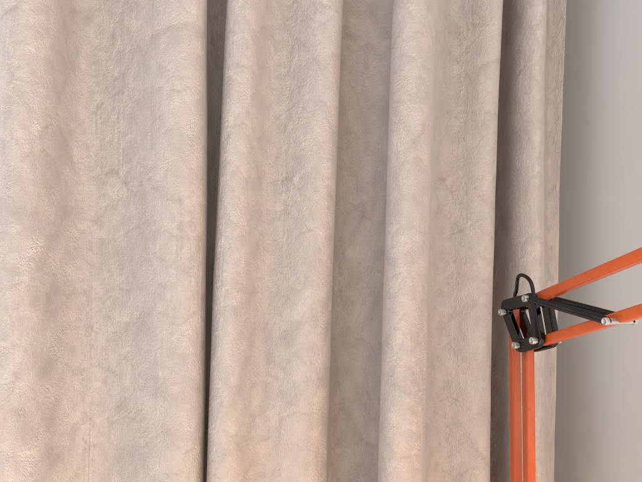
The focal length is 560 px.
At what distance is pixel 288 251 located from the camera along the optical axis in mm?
618

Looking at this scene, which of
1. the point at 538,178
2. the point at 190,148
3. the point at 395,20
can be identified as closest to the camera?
the point at 190,148

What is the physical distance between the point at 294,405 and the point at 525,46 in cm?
49

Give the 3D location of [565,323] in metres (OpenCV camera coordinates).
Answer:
(0.33, 0.11, 0.74)

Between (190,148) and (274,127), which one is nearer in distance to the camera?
(190,148)

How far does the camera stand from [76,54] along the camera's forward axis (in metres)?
0.57

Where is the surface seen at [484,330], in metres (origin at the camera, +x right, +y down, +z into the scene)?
(0.19, 0.11, 0.65)

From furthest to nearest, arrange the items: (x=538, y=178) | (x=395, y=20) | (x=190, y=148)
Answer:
(x=538, y=178) → (x=395, y=20) → (x=190, y=148)

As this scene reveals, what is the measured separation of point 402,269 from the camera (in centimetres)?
59

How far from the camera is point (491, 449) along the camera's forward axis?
715 mm

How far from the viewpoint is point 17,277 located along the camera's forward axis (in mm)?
510

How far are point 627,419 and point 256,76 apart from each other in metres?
0.57

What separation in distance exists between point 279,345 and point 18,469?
27 centimetres

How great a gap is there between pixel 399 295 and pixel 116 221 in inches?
12.1

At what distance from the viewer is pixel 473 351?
0.65m

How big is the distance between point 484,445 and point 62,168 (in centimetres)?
55

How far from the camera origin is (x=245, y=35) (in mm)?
582

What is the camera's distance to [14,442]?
20.1 inches

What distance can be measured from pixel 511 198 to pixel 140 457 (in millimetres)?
509

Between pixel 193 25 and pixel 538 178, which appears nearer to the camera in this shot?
pixel 193 25

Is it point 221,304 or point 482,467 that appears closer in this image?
point 221,304

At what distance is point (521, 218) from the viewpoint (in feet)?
2.15

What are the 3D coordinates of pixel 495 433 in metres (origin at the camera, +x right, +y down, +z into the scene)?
(0.22, 0.25, 0.71)
